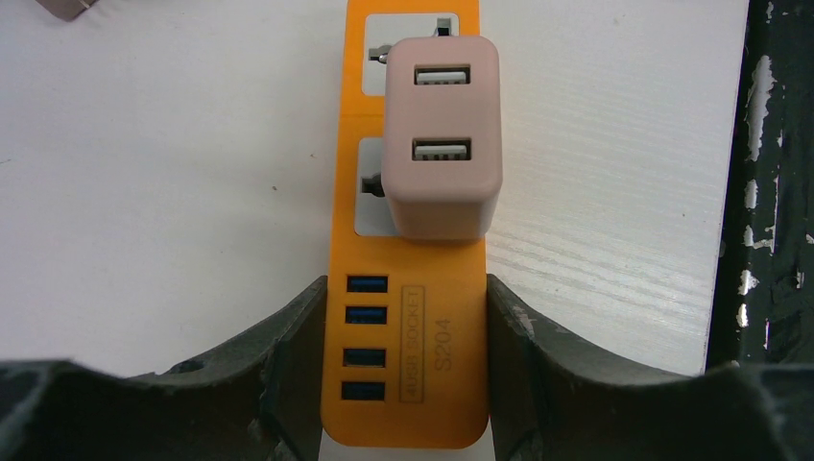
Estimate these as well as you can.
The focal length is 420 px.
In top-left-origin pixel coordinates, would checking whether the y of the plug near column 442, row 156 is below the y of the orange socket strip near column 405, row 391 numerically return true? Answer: yes
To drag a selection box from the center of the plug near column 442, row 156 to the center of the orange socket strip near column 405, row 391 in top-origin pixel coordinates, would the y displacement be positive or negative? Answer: positive
